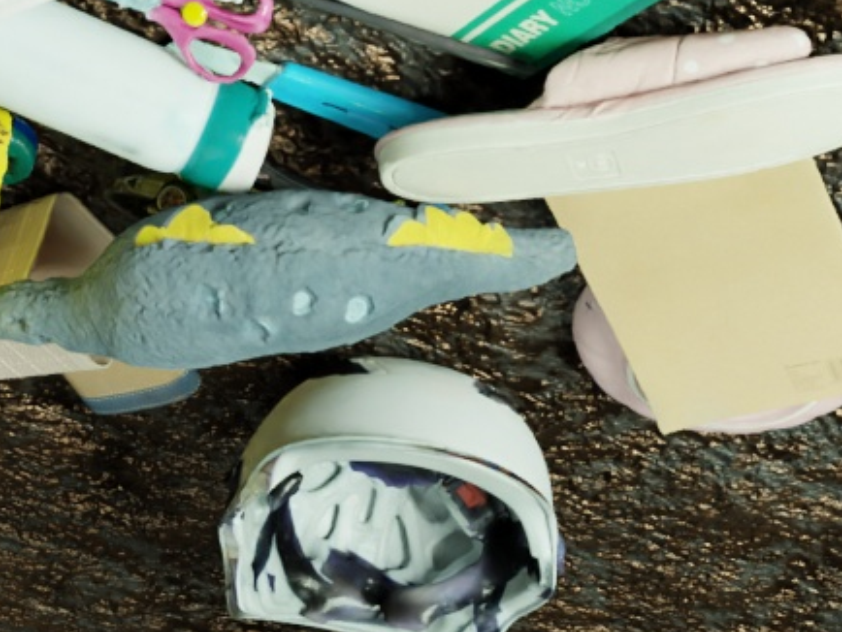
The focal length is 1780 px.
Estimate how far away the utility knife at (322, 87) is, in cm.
99.6
